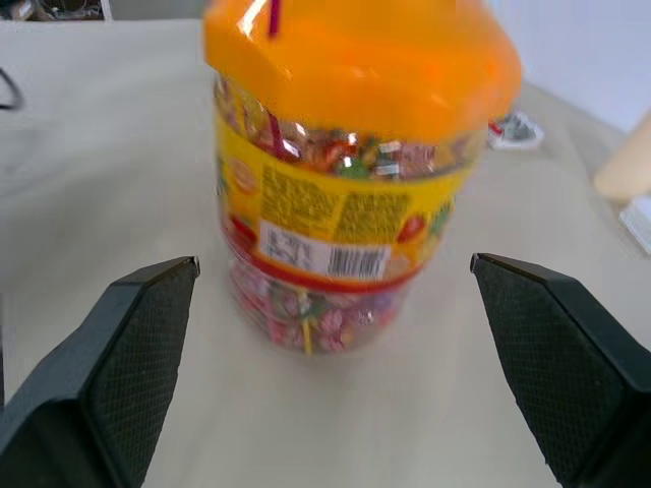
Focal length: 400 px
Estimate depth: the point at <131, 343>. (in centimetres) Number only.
6.6
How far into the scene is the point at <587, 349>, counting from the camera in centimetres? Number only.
6.2
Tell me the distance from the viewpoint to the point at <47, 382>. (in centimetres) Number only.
5.6
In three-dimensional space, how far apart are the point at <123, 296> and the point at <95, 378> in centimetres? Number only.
1.8
